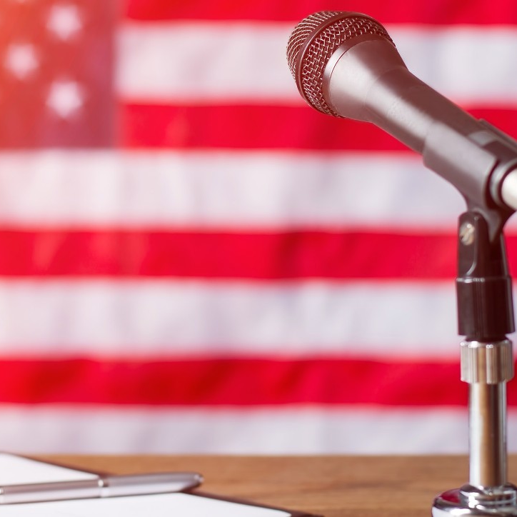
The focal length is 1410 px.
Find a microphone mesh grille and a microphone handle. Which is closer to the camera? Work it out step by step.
Microphone mesh grille: pixel (324, 48), depth: about 72.7 cm
Microphone handle: pixel (423, 121), depth: about 65.6 cm
Compare the depths: 65.6 < 72.7
Closer: microphone handle
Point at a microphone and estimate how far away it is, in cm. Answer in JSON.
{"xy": [433, 126], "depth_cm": 65.1}
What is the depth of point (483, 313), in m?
0.65
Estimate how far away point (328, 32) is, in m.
0.72
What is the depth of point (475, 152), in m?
0.62
